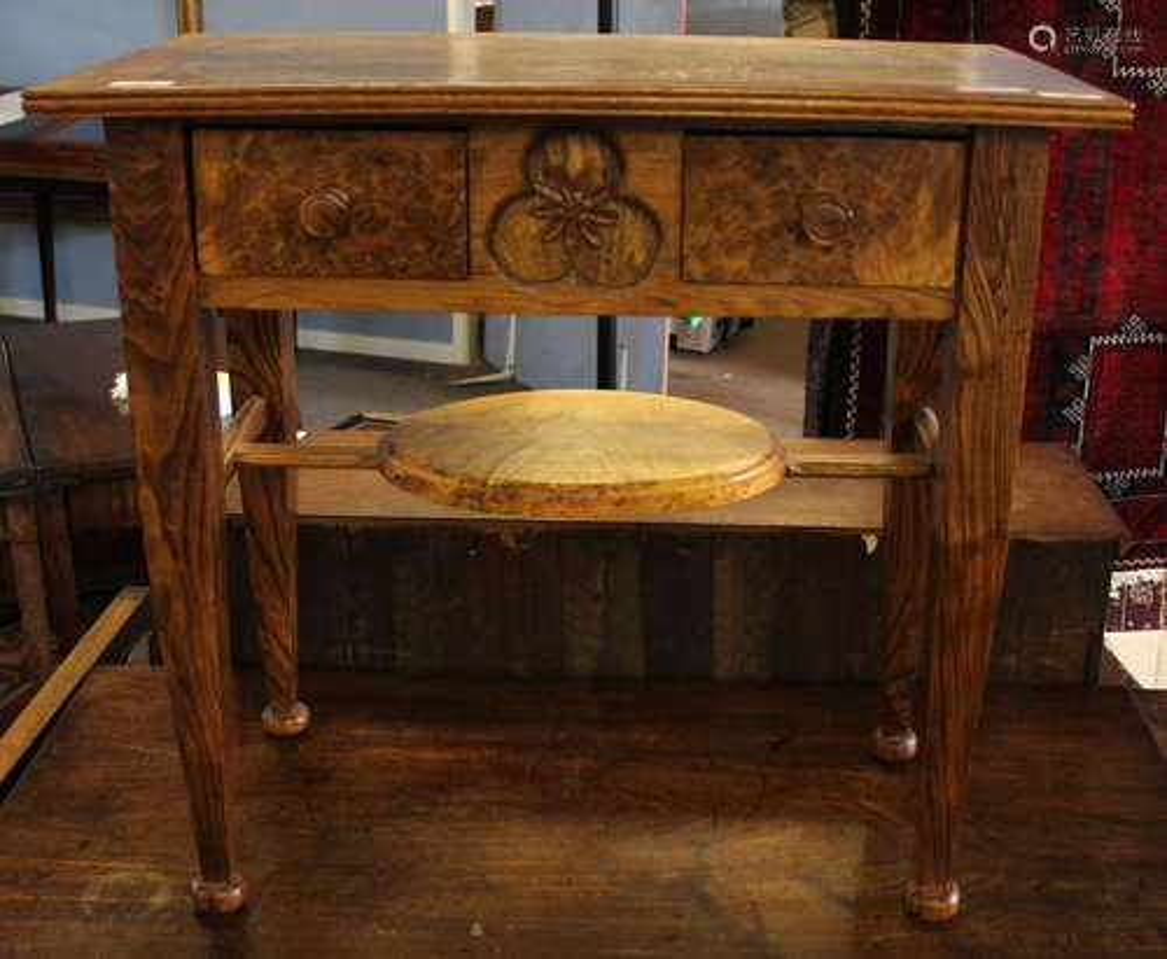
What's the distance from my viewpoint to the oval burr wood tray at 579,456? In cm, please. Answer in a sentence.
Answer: The image puts the oval burr wood tray at 579,456 at a depth of 171 cm.
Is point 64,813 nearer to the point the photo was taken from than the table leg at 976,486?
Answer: No
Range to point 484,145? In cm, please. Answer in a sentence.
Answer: Point 484,145 is at a depth of 153 cm.
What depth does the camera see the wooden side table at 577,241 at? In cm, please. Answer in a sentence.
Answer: From the lens, the wooden side table at 577,241 is about 154 cm away.
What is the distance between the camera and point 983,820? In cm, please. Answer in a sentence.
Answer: Seen from the camera, point 983,820 lies at a depth of 188 cm.
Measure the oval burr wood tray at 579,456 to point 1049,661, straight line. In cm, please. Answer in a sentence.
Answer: A straight line from the oval burr wood tray at 579,456 to point 1049,661 would be 69 cm long.
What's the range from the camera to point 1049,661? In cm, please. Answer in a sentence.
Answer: Point 1049,661 has a depth from the camera of 211 cm.
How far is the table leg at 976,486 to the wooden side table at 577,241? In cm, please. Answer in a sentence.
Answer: The distance from the table leg at 976,486 to the wooden side table at 577,241 is 39 cm.
